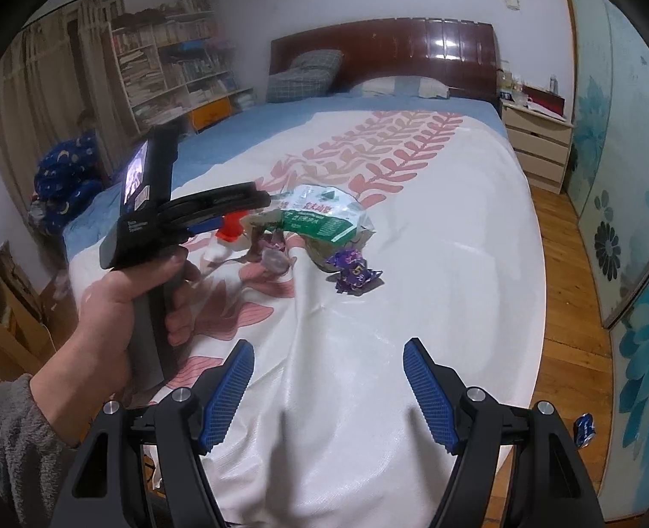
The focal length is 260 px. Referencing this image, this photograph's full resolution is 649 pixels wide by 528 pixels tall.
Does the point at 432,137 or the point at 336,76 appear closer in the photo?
the point at 432,137

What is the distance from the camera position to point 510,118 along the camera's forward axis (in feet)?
3.54

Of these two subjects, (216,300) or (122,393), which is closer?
(122,393)

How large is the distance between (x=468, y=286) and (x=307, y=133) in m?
0.78

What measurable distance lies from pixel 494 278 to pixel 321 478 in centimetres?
23.5

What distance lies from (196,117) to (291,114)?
1113 millimetres

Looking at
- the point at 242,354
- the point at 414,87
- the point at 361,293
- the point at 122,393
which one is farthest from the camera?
the point at 414,87

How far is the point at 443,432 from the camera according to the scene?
0.07 m

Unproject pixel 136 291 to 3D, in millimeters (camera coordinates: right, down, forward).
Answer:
(-134, 18, 152)

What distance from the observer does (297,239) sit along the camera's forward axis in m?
0.29

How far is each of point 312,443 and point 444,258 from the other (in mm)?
216

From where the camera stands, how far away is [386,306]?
22.2cm

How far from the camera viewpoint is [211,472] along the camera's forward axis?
117 millimetres

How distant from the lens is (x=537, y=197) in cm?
118.9

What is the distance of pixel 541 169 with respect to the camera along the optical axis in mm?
1160

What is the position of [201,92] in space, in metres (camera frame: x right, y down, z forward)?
(-1.127, -1.592, 1.856)

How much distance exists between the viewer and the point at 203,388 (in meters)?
0.08

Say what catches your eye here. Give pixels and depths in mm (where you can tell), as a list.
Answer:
- purple candy wrapper (354, 274): 235 mm
- bed (435, 248): 273 mm
- blue can (584, 429)
